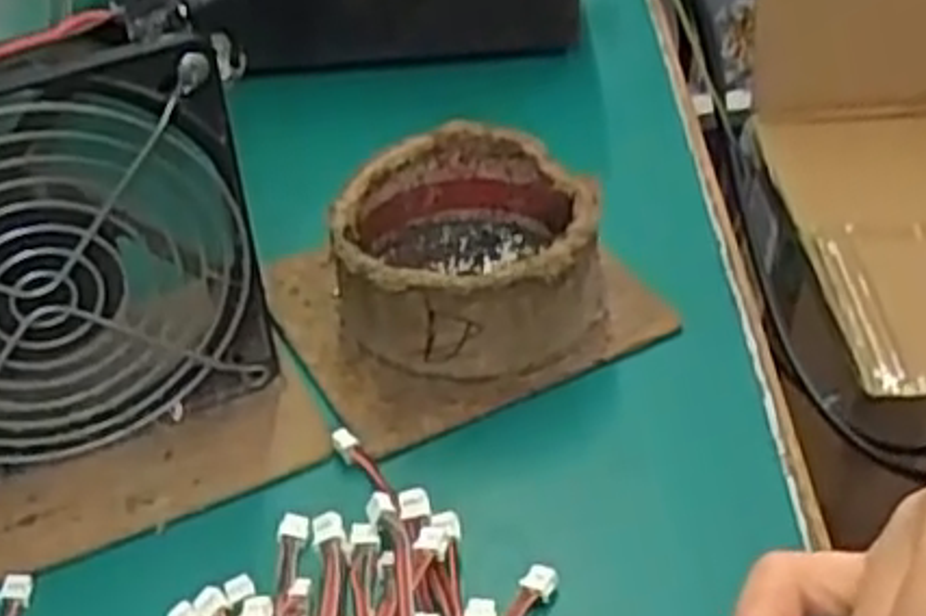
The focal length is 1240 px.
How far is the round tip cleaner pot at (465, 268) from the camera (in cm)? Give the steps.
Edges: (329, 252), (600, 252)
Real size ~ 8.6 cm
Size in pixels = 600 - 329 = 271 px
Depth = focal length * real size / size in pixels = 1240 * 8.6 / 271 = 39.4 cm
